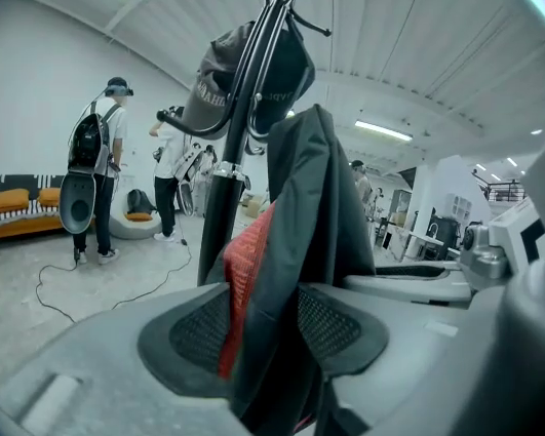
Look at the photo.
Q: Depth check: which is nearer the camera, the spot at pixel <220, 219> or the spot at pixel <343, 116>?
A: The spot at pixel <220, 219>.
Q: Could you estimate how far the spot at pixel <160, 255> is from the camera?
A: Depth: 1.48m.
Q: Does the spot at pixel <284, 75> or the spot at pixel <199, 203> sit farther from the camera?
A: The spot at pixel <199, 203> is deeper.
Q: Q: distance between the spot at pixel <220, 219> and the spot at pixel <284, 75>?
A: It comes to 0.26m.
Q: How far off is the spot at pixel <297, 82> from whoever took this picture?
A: That's 0.19m.
